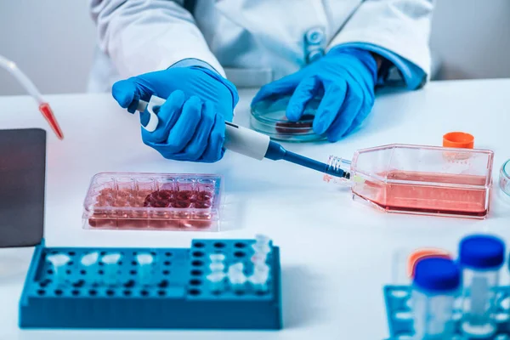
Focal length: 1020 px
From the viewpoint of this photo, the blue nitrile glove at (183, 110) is 96.0 cm away.
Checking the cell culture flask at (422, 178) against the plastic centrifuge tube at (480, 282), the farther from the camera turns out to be the cell culture flask.
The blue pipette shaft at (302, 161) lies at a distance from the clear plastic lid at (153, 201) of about 15.7 cm.
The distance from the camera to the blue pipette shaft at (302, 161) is 98.7 cm.
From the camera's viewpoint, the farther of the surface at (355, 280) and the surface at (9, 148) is the surface at (9, 148).
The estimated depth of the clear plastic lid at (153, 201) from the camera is 91.9 cm.
